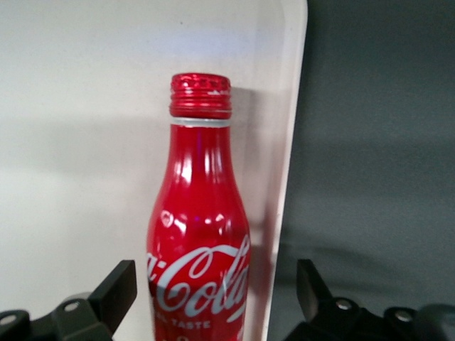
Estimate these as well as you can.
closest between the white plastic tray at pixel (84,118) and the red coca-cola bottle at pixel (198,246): The red coca-cola bottle
